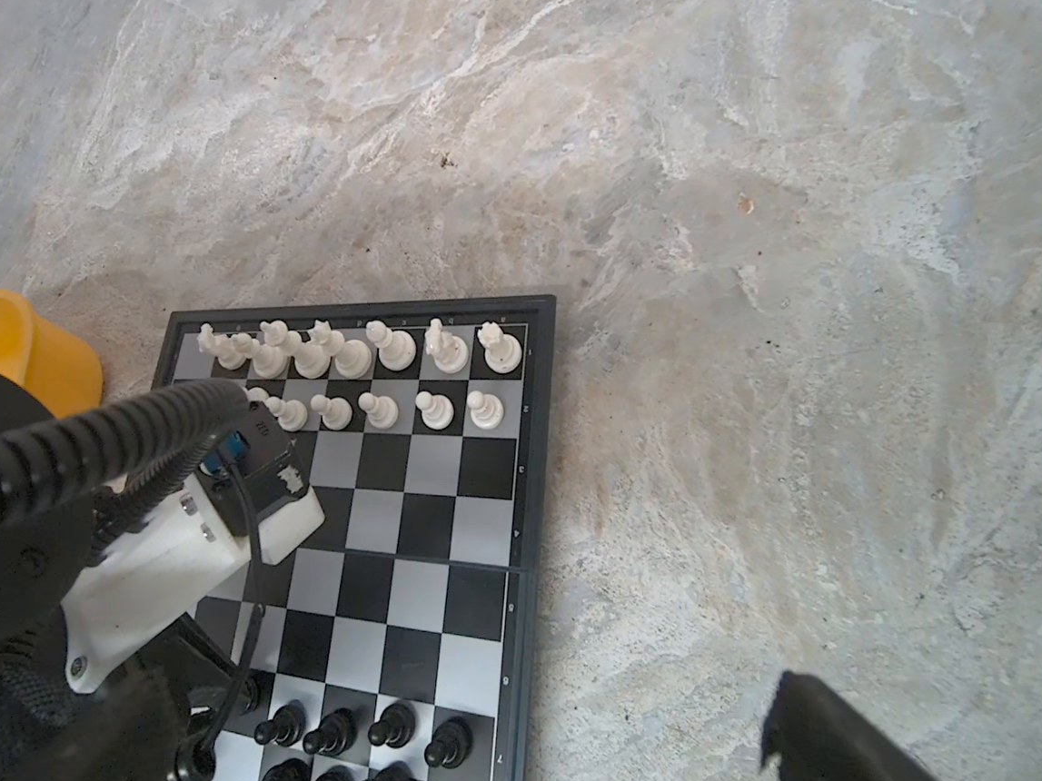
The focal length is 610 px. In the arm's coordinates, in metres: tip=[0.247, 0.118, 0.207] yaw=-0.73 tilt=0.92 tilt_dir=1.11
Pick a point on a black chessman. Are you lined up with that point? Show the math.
Black chessman: at (452, 740)
Where the gripper would land if lowered vertically: (614, 665)
Offset right in the picture ≈ -0.065 m
Offset up in the picture ≈ -0.025 m
Picture right, in the arm's axes = (cos(yaw), sin(yaw)) = (cos(-0.73), sin(-0.73)) = (0.745, -0.667)
Picture up, in the arm's axes = (-sin(yaw), cos(yaw)) = (0.667, 0.745)
Move = offset right × picture right + offset up × picture up = -0.065 × (0.745, -0.667) + (-0.025) × (0.667, 0.745) = (-0.065, 0.025) m
New position = tip + move = (0.247, 0.118) + (-0.065, 0.025) = (0.182, 0.143) m
Distance to move = √((-0.065)² + 0.025²) = 0.070 m
Lined up (within 0.02 m)? 0.070 ≥ 0.02, so no
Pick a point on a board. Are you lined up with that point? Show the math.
Board: at (398, 600)
Where the gripper would land if lowered vertically: (614, 665)
Offset right in the picture ≈ -0.093 m
Offset up in the picture ≈ 0.026 m
Picture right, in the arm's axes = (cos(yaw), sin(yaw)) = (cos(-0.73), sin(-0.73)) = (0.745, -0.667)
Picture up, in the arm's axes = (-sin(yaw), cos(yaw)) = (0.667, 0.745)
Move = offset right × picture right + offset up × picture up = -0.093 × (0.745, -0.667) + 0.026 × (0.667, 0.745) = (-0.052, 0.081) m
New position = tip + move = (0.247, 0.118) + (-0.052, 0.081) = (0.195, 0.199) m
Distance to move = √((-0.052)² + 0.081²) = 0.096 m
Lined up (within 0.02 m)? 0.096 ≥ 0.02, so no
